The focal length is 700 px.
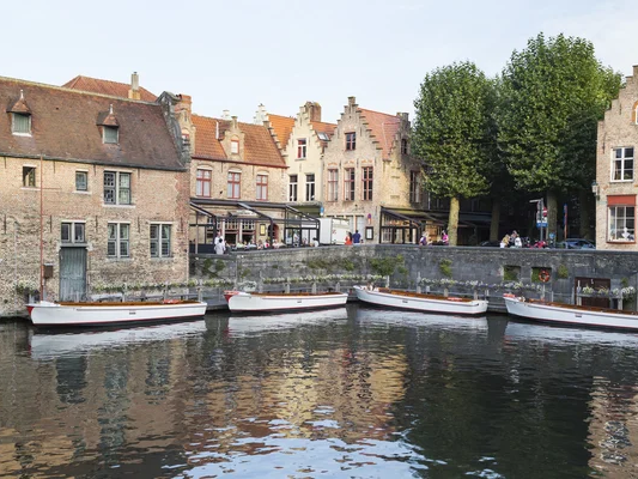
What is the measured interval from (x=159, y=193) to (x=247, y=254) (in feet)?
20.1

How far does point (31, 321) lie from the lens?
31272 millimetres

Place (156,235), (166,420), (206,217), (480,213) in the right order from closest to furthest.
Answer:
(166,420) < (156,235) < (206,217) < (480,213)

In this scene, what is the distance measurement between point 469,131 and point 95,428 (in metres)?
37.7

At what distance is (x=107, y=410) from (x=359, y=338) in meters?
13.8

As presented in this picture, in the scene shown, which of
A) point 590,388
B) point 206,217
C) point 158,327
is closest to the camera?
point 590,388

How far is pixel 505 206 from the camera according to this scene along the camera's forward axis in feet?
203

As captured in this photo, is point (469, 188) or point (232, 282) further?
point (469, 188)

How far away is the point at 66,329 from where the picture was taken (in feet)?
99.2

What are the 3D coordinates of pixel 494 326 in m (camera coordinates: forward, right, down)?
(34.43, 8.69, 4.28)

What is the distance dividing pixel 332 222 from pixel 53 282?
2188cm

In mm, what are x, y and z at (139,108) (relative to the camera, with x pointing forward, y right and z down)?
(39738, -10124, -7393)

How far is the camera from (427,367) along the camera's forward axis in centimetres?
2402

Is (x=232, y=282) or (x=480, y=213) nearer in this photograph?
(x=232, y=282)

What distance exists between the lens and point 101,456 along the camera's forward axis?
14.5m

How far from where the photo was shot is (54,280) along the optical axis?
33881mm

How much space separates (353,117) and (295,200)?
8.74 metres

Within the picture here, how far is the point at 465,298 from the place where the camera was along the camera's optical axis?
38910 millimetres

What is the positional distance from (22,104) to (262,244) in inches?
702

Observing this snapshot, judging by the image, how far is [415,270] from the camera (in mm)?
44793

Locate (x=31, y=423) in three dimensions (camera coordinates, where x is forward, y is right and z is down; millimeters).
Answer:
(16684, -6781, 4338)

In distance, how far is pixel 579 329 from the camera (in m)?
33.5

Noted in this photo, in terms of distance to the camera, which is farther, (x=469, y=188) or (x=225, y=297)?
(x=469, y=188)
